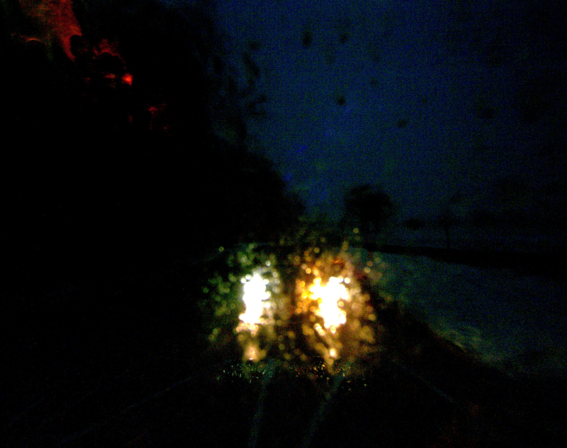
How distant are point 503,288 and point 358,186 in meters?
49.2

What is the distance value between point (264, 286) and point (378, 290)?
3648 millimetres

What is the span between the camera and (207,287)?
7761 millimetres

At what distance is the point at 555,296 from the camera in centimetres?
486

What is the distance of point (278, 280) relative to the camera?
4.12 m

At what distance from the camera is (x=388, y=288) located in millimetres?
6328

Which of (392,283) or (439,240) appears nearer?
(392,283)

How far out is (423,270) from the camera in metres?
8.40

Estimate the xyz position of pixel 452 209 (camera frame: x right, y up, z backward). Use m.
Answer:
(6.01, 0.49, -8.80)

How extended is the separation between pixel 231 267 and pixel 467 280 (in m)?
9.08

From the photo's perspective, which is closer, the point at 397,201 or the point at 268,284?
the point at 268,284

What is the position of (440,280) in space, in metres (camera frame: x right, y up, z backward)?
(4.29, -1.56, -6.62)

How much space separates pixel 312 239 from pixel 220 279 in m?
33.8

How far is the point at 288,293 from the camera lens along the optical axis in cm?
363

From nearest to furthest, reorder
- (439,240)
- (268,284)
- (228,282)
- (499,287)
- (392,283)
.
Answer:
1. (268,284)
2. (499,287)
3. (392,283)
4. (228,282)
5. (439,240)

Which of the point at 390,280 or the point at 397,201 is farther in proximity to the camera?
the point at 397,201

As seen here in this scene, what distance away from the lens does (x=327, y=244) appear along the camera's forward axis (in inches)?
1126

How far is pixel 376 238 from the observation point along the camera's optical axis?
35.3m

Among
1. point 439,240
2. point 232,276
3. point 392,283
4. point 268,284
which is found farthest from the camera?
point 439,240

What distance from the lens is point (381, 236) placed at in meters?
34.6

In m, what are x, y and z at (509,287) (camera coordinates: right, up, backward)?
(5.16, -1.47, -5.61)

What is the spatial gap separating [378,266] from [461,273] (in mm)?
2740

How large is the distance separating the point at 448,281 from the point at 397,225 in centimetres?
2200
